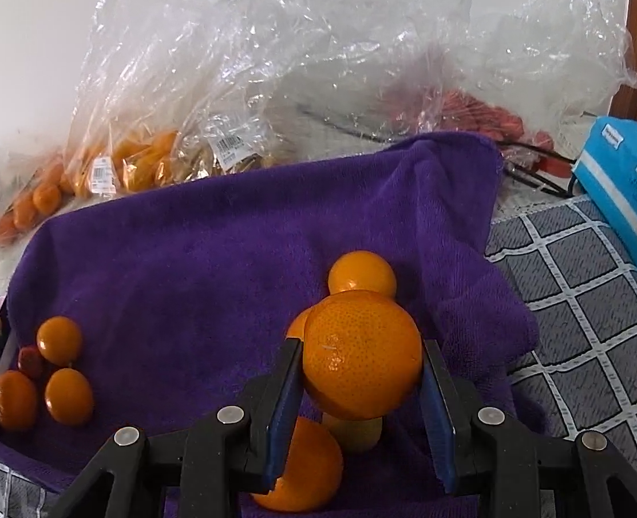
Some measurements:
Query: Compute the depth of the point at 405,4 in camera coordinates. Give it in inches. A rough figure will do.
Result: 6 inches
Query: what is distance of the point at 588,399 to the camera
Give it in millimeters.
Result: 122 millimeters
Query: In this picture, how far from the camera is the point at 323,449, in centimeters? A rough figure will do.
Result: 11 centimeters
